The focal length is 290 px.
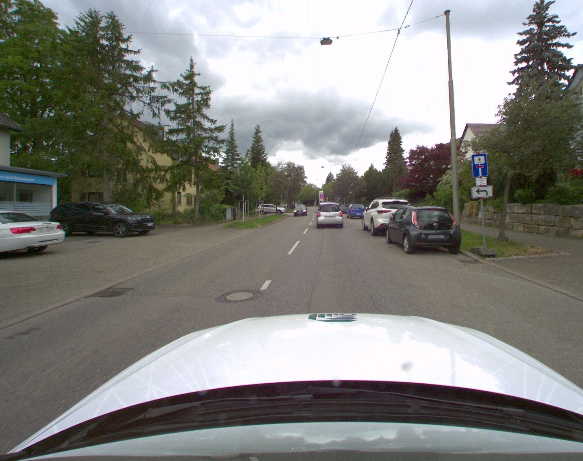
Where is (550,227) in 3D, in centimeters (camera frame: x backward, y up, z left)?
(-1019, 6, -1003)

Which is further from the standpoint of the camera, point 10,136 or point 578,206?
point 10,136

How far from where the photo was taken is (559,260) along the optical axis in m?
6.46

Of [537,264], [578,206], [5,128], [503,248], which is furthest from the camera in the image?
[5,128]

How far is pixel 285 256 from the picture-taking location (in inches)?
352

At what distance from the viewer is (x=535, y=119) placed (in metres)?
8.10

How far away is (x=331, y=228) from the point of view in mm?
18020

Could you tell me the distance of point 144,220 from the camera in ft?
50.5

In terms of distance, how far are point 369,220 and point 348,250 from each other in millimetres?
5799

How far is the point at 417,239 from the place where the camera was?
27.1ft

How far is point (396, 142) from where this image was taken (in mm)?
58568

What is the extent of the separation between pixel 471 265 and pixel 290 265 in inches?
177

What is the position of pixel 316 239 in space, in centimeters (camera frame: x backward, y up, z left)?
(-1278, -36, -116)

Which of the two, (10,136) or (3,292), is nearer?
(3,292)

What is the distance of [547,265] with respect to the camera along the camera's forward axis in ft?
20.4

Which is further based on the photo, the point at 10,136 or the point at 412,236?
the point at 10,136

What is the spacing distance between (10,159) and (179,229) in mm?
9030

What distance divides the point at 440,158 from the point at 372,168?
32.7 meters

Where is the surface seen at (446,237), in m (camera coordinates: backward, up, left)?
(-8.12, -0.22, -4.56)

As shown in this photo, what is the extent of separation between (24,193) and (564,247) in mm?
23920

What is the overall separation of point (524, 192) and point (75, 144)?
23942 millimetres

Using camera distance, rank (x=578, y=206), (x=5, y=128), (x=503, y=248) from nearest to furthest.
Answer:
1. (x=503, y=248)
2. (x=578, y=206)
3. (x=5, y=128)

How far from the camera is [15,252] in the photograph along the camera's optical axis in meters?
9.79
